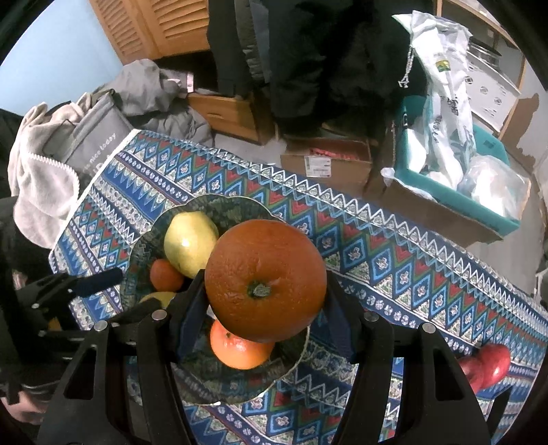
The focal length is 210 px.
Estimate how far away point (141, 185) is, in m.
0.348
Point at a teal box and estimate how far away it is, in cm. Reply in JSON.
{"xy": [442, 195], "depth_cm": 27.6}
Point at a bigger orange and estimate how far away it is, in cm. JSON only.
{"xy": [265, 272], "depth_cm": 8.3}
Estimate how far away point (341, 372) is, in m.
0.167
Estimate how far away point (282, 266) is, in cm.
8.4
